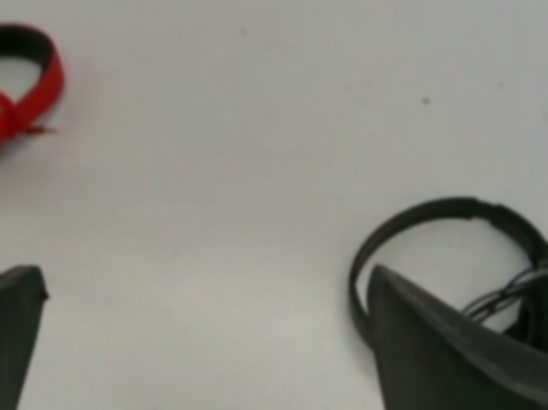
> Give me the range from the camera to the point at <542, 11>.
About 64.8 cm
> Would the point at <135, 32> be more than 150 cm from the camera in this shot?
No
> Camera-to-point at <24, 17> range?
About 69.2 cm
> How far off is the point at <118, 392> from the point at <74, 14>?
About 44.6 cm
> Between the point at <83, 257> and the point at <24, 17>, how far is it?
About 34.1 cm
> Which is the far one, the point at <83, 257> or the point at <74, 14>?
The point at <74, 14>
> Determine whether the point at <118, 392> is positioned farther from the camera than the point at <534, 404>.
Yes
